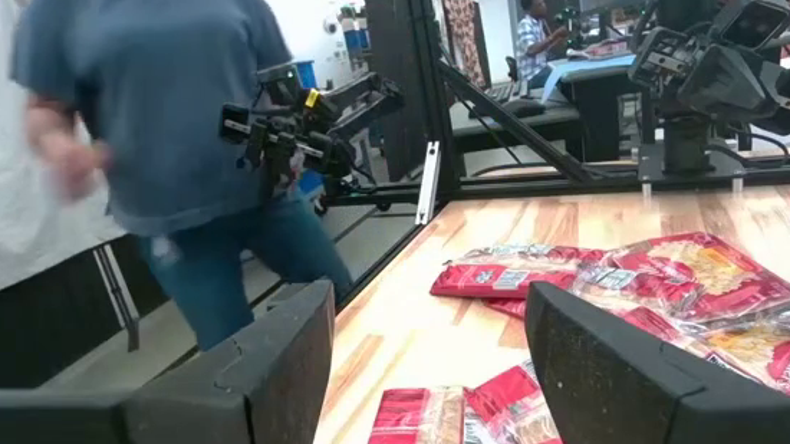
From this vantage point, how far off is the red popcorn bag at pixel (746, 292)?
(a) 0.633 meters
(b) 0.378 meters
b
The red popcorn bag at pixel (746, 292) left of the gripper?
(a) Yes
(b) No
b
